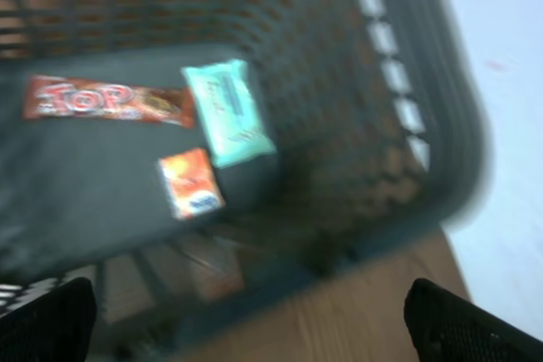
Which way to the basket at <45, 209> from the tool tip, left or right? left
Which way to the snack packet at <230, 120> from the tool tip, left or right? left
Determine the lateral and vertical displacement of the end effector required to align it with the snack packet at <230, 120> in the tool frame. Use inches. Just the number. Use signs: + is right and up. [-0.9, -1.7]
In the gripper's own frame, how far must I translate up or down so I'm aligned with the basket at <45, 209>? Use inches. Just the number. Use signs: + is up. -4.2
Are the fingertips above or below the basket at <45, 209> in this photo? below
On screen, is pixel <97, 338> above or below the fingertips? below
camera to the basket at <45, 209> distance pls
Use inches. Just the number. 13.5
